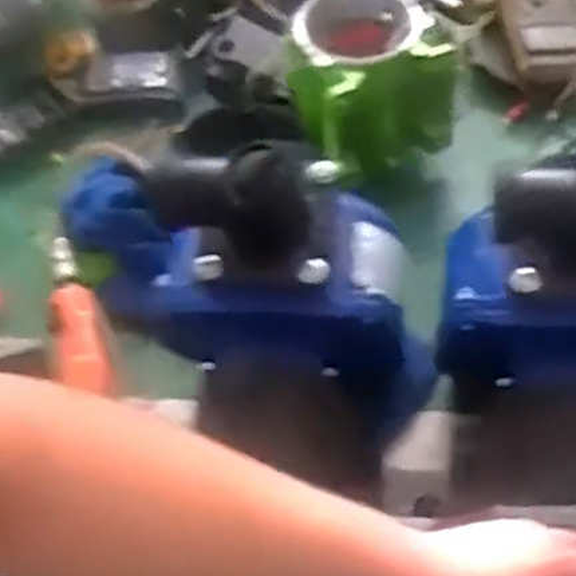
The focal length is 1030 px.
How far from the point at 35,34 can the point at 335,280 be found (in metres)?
0.681

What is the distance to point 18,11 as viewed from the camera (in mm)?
1293

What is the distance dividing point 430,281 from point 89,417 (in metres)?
0.718

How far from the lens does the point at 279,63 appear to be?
3.757ft

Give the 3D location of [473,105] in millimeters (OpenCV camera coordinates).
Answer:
(210, -206, 1163)

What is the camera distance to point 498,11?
1.136 meters

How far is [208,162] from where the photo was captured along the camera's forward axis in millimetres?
721

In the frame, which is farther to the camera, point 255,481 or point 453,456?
point 453,456

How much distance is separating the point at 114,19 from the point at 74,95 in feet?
0.353

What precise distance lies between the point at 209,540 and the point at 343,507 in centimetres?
7.8

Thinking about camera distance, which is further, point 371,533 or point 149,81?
point 149,81

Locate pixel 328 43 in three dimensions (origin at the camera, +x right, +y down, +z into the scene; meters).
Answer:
(0.042, -0.241, 1.038)

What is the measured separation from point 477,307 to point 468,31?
19.41 inches

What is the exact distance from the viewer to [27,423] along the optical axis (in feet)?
1.639

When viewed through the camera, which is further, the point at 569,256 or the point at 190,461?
the point at 569,256

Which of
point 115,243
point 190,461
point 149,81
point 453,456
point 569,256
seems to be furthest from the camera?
point 149,81

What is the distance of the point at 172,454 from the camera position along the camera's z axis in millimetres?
527

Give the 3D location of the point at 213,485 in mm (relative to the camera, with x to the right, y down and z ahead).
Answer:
(-38, 103, 533)

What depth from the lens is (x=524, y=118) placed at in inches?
43.92

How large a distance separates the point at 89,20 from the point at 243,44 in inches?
8.21

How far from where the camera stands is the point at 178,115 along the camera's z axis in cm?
118.5

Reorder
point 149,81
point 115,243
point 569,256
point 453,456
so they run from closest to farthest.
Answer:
point 569,256 < point 453,456 < point 115,243 < point 149,81

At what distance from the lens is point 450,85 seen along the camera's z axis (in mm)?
1026
